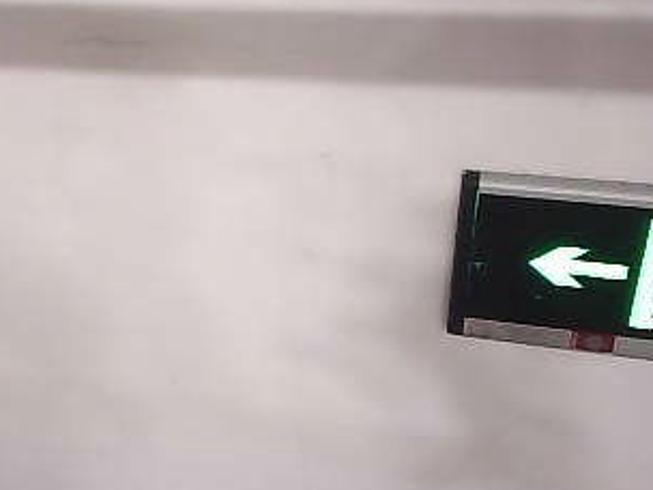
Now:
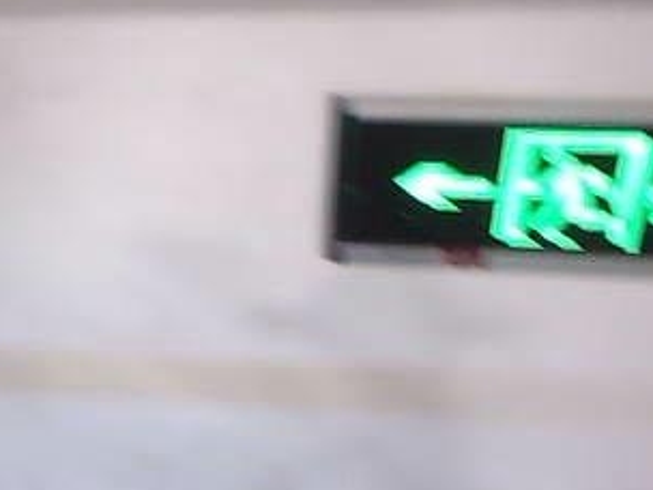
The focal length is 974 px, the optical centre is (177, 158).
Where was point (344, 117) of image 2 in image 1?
[476, 193]
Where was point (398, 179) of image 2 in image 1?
[528, 258]
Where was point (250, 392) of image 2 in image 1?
[359, 451]
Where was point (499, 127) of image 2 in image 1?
[636, 214]
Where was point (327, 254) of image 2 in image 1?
[451, 326]
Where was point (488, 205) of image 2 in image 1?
[619, 289]
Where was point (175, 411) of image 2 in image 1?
[282, 462]
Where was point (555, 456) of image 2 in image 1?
out of view
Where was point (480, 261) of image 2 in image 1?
[606, 342]
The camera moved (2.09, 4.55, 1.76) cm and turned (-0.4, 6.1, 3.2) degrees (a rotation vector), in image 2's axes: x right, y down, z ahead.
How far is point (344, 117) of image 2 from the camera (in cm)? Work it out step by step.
Match in image 1: (476, 193)
Lens distortion: small
Corrected for the turn = (476, 193) rotated by (0.4, -6.1, -3.2) degrees = (367, 172)
Disparity in y = 172 − 117 = 55 px
Pixels from centre = 172 − 158 = 14 px
Depth = (focal length × move down − pixels from centre × move ahead) ÷ disparity = (974 × 4.55 − 14 × 1.76) ÷ 55 = (4431.7 − 24.64) ÷ 55 = 4407.06 ÷ 55 = 80.1 cm
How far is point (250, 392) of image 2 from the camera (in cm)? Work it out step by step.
Match in image 1: (359, 451)
Lens distortion: small
Corrected for the turn = (359, 451) rotated by (0.4, -6.1, -3.2) degrees = (269, 432)
Disparity in y = 432 − 392 = 40 px
Pixels from centre = 432 − 158 = 274 px
Depth = (focal length × move down − pixels from centre × move ahead) ÷ disparity = (974 × 4.55 − 274 × 1.76) ÷ 40 = (4431.7 − 482.24) ÷ 40 = 3949.46 ÷ 40 = 98.7 cm
